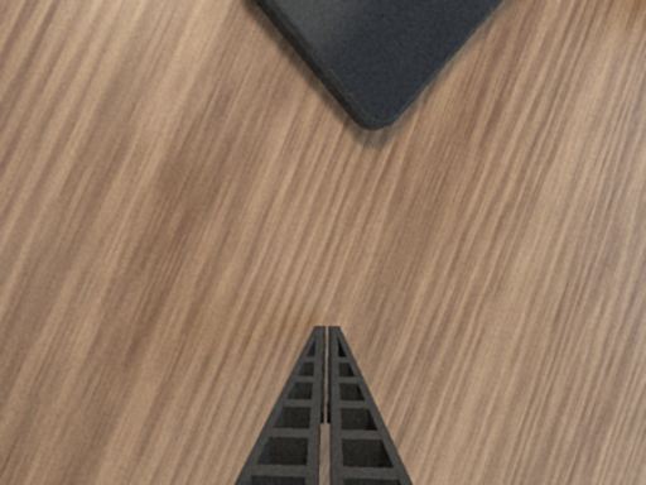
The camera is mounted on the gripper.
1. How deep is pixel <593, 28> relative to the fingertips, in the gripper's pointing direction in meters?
0.086 meters
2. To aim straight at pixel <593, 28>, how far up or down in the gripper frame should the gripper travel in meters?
up by 0.102 meters
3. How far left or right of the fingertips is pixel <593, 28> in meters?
right by 0.118 meters
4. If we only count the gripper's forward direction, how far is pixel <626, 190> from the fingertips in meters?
0.079 meters
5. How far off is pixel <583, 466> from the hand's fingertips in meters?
0.172 meters
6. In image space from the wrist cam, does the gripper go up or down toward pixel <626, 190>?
up
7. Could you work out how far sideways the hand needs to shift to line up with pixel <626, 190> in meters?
right by 0.148 meters
